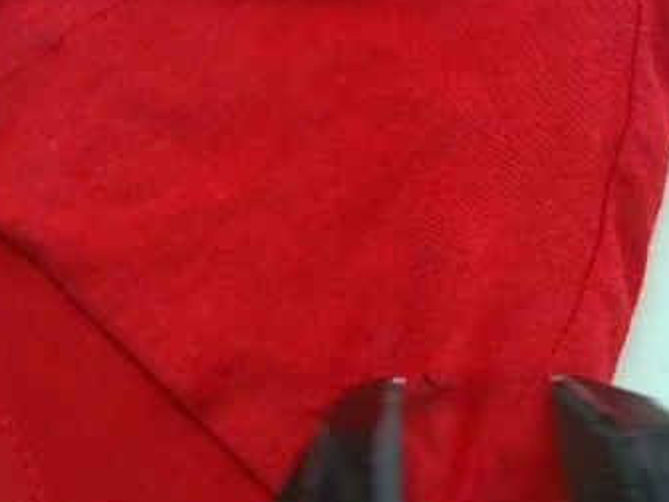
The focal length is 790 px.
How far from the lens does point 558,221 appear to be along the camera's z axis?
0.356 feet

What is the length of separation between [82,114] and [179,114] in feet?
0.050

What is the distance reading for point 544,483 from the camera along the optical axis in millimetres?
90

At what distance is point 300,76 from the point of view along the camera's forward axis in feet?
0.413

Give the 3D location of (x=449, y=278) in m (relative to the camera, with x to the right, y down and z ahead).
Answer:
(0.016, 0.004, 0.107)

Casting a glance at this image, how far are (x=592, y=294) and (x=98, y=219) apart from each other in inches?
2.80

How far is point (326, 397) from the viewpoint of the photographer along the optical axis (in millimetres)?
104

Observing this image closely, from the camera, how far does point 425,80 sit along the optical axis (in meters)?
0.122

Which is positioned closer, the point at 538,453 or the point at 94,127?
the point at 538,453

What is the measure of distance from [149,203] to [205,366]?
2.7 cm

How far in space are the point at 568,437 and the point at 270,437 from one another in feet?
0.135

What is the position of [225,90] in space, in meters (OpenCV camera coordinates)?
(-0.017, -0.025, 0.127)

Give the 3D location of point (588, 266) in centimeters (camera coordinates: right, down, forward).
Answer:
(3.5, 0.2, 10.6)

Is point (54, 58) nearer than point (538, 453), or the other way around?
point (538, 453)

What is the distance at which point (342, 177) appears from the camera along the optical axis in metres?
0.117

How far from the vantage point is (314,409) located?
10.4 centimetres

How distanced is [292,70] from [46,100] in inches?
1.53

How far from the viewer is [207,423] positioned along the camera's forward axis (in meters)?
0.105

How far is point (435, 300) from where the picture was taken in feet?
0.348

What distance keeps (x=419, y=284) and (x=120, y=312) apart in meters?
0.042
